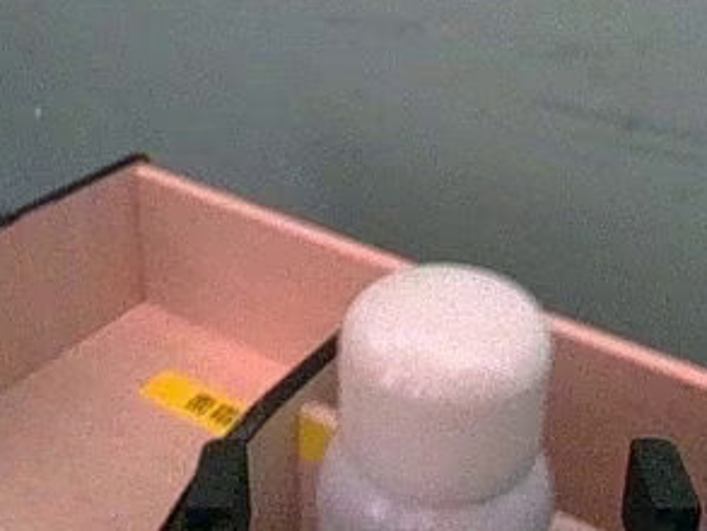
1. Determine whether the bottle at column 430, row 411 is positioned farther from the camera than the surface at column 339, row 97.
no
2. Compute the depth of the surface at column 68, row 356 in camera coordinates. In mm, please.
322 millimetres
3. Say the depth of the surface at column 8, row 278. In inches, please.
11.5 inches
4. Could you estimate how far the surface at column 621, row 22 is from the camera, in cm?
28.4 centimetres
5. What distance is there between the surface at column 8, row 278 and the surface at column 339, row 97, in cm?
14.2 centimetres
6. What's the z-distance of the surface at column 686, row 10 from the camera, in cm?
27.1 centimetres
